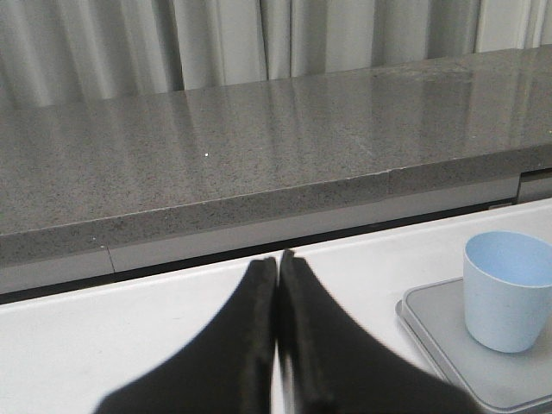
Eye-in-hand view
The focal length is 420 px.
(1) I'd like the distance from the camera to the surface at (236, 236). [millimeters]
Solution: 567mm, roughly.
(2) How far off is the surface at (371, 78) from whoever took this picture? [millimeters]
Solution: Around 1035mm.
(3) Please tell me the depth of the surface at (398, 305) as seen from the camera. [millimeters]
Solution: Maybe 442mm.
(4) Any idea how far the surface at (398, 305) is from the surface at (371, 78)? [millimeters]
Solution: It's about 718mm.
